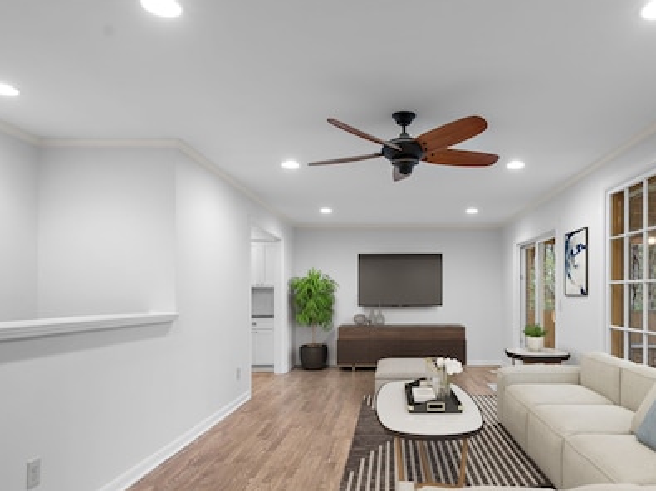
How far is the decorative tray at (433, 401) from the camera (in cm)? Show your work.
Edges: (406, 404), (462, 403)
Actual size: about 36.8 cm
Size in pixels = sqrt((462 - 406)^2 + (404 - 403)^2) = 56 px
Focal length: about 470 px
Depth = focal length * actual size / size in pixels = 470 * 36.8 / 56 = 308.9 cm
